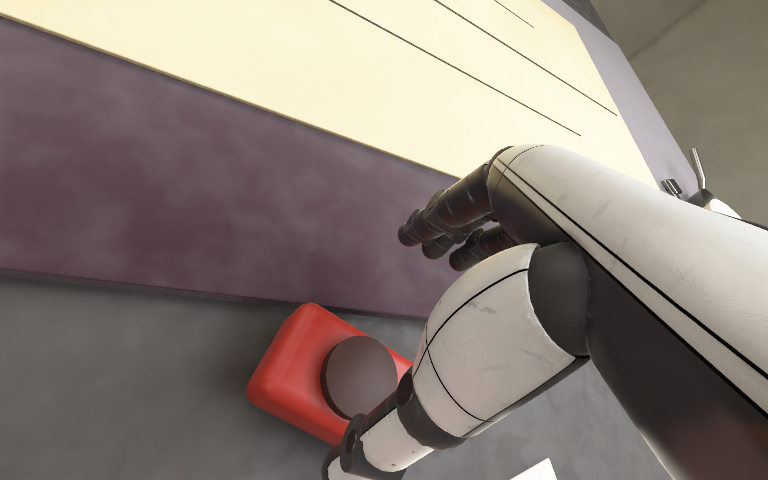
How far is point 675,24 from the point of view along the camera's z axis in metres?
3.585

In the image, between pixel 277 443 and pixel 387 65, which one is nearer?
pixel 277 443

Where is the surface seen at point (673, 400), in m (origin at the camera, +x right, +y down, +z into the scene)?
(0.054, 0.030, 0.067)

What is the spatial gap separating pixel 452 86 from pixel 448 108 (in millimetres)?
71

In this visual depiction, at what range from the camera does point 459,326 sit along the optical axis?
4.23 inches

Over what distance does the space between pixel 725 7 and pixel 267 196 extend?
4766 mm

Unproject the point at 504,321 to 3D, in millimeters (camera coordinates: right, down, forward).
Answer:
(33, 22, 98)

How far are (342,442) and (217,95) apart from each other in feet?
1.196

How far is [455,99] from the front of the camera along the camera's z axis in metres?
0.635

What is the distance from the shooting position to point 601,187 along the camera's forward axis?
10.1 centimetres

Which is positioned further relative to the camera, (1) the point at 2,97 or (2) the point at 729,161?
(2) the point at 729,161

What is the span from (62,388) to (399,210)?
34.0 cm

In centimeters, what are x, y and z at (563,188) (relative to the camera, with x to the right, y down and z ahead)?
(5.5, -1.6, 11.0)

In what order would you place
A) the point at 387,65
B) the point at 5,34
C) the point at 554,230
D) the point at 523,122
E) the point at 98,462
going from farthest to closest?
the point at 523,122, the point at 387,65, the point at 5,34, the point at 98,462, the point at 554,230

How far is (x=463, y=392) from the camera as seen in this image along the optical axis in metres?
0.110

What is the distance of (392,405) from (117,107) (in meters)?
0.353

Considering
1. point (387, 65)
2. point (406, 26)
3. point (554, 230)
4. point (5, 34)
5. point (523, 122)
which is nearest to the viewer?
point (554, 230)

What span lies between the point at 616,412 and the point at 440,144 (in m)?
0.465

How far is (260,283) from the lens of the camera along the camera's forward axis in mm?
317

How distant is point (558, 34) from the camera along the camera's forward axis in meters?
1.200

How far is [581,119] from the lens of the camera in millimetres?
933

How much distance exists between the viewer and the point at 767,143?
2820 mm

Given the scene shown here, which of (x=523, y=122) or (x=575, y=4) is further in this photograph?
(x=575, y=4)
